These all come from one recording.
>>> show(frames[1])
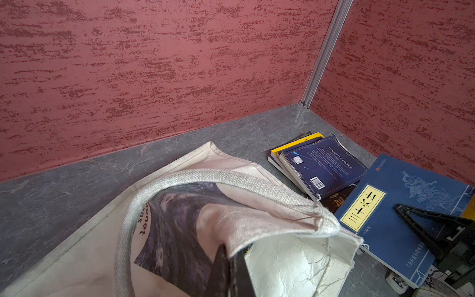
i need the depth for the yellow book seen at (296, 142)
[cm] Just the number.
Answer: 57.7
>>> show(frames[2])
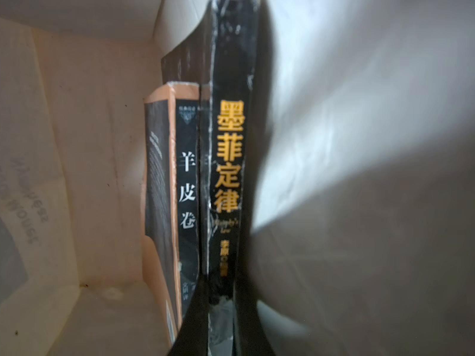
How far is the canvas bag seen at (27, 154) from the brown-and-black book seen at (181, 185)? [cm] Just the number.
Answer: 21.4
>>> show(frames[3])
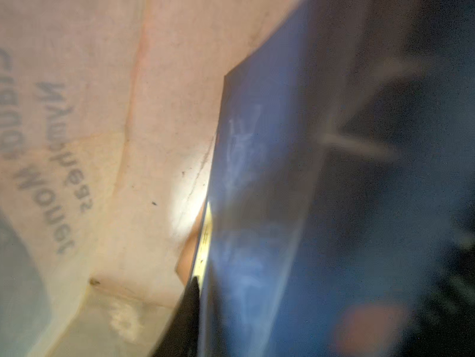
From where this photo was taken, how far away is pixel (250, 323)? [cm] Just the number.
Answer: 7.3
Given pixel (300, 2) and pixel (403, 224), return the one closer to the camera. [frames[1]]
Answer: pixel (403, 224)
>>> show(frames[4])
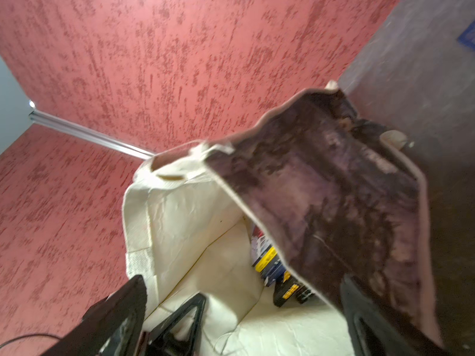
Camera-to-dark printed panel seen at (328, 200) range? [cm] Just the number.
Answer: 13.8
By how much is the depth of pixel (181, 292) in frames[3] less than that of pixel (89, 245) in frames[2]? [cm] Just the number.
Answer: 3.5
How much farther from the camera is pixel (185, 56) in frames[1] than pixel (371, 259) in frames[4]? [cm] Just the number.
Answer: 35.4
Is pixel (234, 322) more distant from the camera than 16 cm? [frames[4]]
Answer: yes
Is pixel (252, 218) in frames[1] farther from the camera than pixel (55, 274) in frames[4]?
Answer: no
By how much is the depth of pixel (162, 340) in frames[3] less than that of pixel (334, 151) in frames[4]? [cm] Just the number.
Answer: 12.4
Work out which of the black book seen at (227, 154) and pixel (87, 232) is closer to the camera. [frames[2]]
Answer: black book seen at (227, 154)
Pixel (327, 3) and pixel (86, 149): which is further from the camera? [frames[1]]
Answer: pixel (327, 3)
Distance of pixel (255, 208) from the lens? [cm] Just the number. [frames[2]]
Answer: 8.2
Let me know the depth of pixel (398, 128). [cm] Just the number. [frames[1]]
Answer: 64.1
